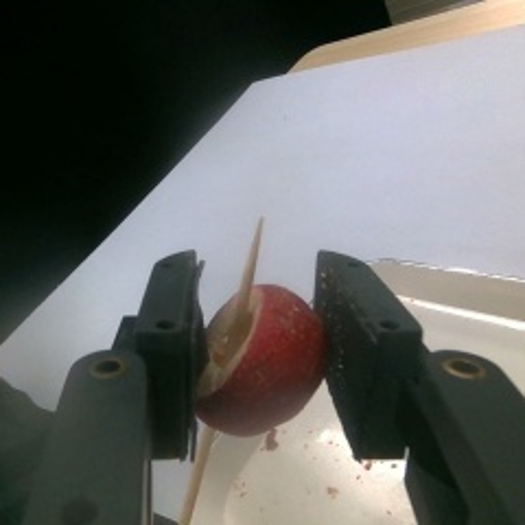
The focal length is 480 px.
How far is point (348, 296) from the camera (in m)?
0.086
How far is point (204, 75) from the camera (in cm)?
118.2
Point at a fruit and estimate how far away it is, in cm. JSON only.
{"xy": [267, 344], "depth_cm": 8.9}
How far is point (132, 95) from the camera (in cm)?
110.7
